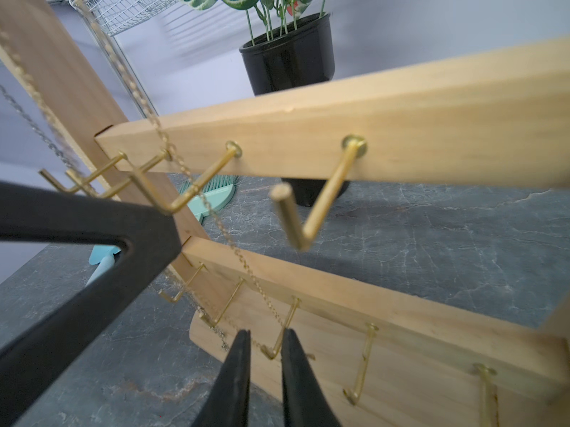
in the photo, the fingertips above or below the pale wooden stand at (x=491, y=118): below
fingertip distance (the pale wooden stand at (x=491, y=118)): 9.3 cm
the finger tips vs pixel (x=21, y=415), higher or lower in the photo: higher
